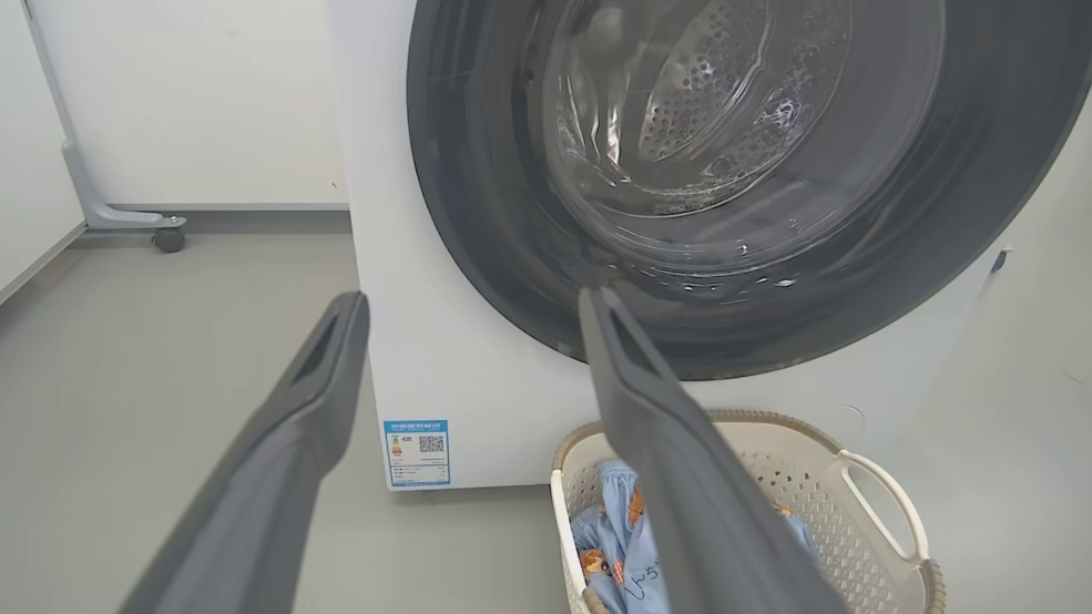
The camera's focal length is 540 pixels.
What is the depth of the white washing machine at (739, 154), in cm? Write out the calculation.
Physical span ≈ 52.7 cm
Endpoints: (345, 154), (1054, 154)
Span in pixels = 1054 - 345 = 709 px
Depth = focal length · physical span / span in pixels = 540 · 52.7 / 709 = 40.1 cm
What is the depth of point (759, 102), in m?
0.443
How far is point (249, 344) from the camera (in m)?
0.781
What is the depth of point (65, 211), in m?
0.985
